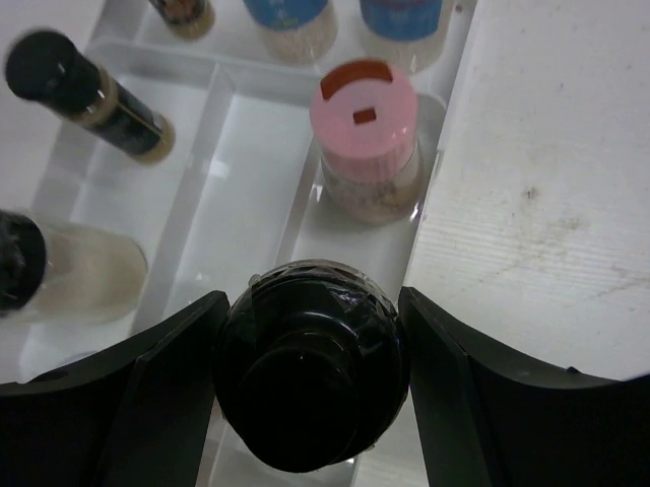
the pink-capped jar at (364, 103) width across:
4.5 cm
